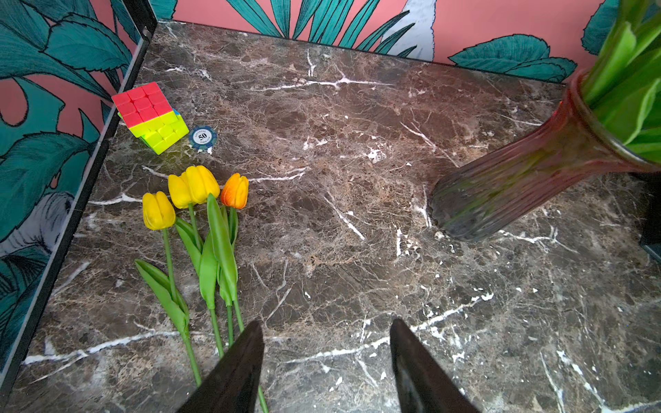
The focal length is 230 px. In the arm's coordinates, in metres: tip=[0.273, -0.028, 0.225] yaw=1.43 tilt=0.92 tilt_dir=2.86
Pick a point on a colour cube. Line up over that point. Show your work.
Colour cube: at (155, 122)
Spot straight below the gripper: (293, 322)
Gap right in the picture ≈ -0.195 m
Gap up in the picture ≈ 0.220 m
Picture right, in the arm's axes = (cos(yaw), sin(yaw)) = (cos(1.43), sin(1.43)) = (0.140, 0.990)
Picture up, in the arm's axes = (-sin(yaw), cos(yaw)) = (-0.990, 0.140)
Move = gap right * picture right + gap up * picture up = -0.195 * (0.140, 0.990) + 0.220 * (-0.990, 0.140) = (-0.245, -0.162) m
New position = tip + move = (0.273, -0.028) + (-0.245, -0.162) = (0.028, -0.190) m
Length of the move = sqrt((-0.245)^2 + (-0.162)^2) = 0.294 m
Lined up before moving (within 0.02 m)? 0.294 >= 0.02, so no
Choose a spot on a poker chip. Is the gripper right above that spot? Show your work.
Poker chip: at (203, 136)
Spot straight below the gripper: (293, 322)
Gap right in the picture ≈ -0.152 m
Gap up in the picture ≈ 0.240 m
Picture right, in the arm's axes = (cos(yaw), sin(yaw)) = (cos(1.43), sin(1.43)) = (0.140, 0.990)
Picture up, in the arm's axes = (-sin(yaw), cos(yaw)) = (-0.990, 0.140)
Move = gap right * picture right + gap up * picture up = -0.152 * (0.140, 0.990) + 0.240 * (-0.990, 0.140) = (-0.259, -0.117) m
New position = tip + move = (0.273, -0.028) + (-0.259, -0.117) = (0.014, -0.145) m
Length of the move = sqrt((-0.259)^2 + (-0.117)^2) = 0.284 m
Lined up (within 0.02 m)? 0.284 >= 0.02, so no
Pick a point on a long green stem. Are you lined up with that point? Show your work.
Long green stem: at (212, 311)
Spot straight below the gripper: (293, 322)
Gap right in the picture ≈ -0.095 m
Gap up in the picture ≈ 0.011 m
Picture right, in the arm's axes = (cos(yaw), sin(yaw)) = (cos(1.43), sin(1.43)) = (0.140, 0.990)
Picture up, in the arm's axes = (-sin(yaw), cos(yaw)) = (-0.990, 0.140)
Move = gap right * picture right + gap up * picture up = -0.095 * (0.140, 0.990) + 0.011 * (-0.990, 0.140) = (-0.024, -0.093) m
New position = tip + move = (0.273, -0.028) + (-0.024, -0.093) = (0.249, -0.121) m
Length of the move = sqrt((-0.024)^2 + (-0.093)^2) = 0.096 m
Lined up (within 0.02 m)? 0.096 >= 0.02, so no
